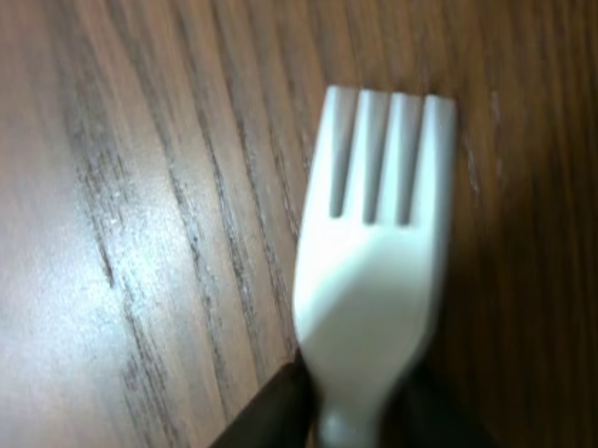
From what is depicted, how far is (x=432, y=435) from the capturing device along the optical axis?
64 millimetres

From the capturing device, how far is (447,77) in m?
0.084

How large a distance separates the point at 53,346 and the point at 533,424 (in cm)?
10.3

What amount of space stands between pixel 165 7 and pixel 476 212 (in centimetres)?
7.0

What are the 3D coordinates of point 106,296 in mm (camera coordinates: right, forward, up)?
(-39, 98, -15)

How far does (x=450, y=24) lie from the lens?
8.2 centimetres

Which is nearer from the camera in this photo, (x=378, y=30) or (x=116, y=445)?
(x=378, y=30)

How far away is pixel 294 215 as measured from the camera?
0.301 ft

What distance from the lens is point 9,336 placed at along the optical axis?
0.335 ft

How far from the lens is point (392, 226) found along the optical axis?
0.276 feet

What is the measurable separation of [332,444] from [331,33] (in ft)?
0.253

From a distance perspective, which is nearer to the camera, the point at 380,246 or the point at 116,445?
the point at 380,246

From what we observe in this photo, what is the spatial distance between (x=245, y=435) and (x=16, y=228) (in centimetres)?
6.5

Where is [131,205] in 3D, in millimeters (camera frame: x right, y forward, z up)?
(-32, 94, 4)

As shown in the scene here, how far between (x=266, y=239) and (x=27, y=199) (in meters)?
0.047

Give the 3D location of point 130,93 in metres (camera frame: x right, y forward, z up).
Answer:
(-0.031, 0.091, 0.025)

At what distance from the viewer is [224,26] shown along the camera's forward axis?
8.7 cm

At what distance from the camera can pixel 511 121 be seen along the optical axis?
0.276ft

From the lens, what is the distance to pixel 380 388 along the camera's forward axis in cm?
8.4
